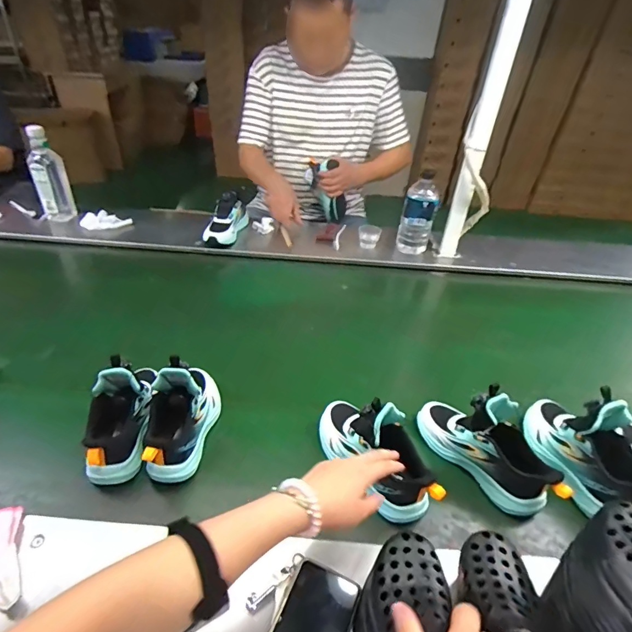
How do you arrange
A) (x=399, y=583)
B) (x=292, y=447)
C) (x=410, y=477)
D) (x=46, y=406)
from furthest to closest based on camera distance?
(x=292, y=447) > (x=46, y=406) > (x=410, y=477) > (x=399, y=583)

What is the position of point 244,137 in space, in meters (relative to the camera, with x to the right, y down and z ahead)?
(-0.235, -0.571, 1.371)

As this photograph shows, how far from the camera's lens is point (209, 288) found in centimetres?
116.6

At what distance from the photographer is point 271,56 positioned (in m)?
1.34

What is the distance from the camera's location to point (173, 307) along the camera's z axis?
1.17 metres

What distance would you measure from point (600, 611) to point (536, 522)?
0.22 meters

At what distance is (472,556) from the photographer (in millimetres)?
417

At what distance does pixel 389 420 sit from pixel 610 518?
0.25 meters

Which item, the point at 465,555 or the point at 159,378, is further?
the point at 159,378

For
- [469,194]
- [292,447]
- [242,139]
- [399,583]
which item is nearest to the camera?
[399,583]

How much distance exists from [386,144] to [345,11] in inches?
16.02

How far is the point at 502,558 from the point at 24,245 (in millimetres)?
1279

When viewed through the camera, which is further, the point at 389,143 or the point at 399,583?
the point at 389,143

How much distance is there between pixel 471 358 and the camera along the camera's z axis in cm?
93.8

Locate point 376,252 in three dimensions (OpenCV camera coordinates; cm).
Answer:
(17.1, -18.0, 121.9)

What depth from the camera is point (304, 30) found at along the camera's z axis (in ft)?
3.85

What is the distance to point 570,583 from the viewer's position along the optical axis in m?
0.41

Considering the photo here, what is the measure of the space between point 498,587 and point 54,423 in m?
0.72

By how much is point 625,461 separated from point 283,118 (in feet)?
4.15

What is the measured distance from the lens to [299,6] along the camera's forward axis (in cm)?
113.2

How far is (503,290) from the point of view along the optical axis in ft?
3.57

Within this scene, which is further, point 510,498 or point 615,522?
point 510,498

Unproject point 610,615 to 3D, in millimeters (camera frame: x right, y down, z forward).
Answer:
(264, 269, 362)
